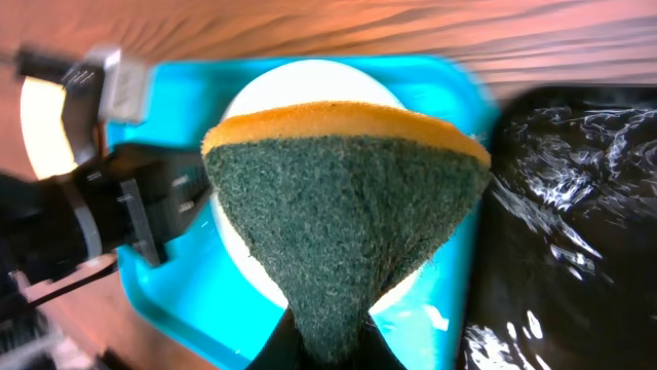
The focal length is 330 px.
**How much distance separates the camera from the white plate at pixel (307,83)? [inches] Answer in a sentence.**
Its depth is about 9.5 in.

**How much distance separates the camera from the turquoise tray at pixel (185,307)? [inches] Answer in a sentence.**
Its depth is about 14.8 in.

**How much distance separates the camera from the spot at pixel (482,317)? [inches] Answer in a sentence.**
Its depth is about 8.0 in.

